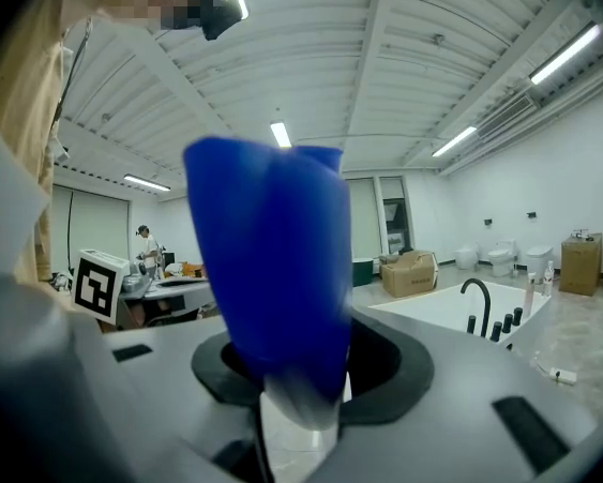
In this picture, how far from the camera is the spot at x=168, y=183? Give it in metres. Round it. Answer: 3.6
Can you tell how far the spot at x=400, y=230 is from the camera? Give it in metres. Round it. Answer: 3.9
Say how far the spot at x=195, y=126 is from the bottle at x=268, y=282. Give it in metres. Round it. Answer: 2.9
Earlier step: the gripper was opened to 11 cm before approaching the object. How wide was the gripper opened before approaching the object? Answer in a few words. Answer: 11 cm
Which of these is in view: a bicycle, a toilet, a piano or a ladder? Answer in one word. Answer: Toilet
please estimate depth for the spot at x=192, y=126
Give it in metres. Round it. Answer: 1.8
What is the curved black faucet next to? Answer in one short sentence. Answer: It is next to a row of short black knobs on the edge of the white tub.
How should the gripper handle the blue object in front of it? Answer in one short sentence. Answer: Hold it gently but firmly around its sides so it doesn't slip or get squashed.
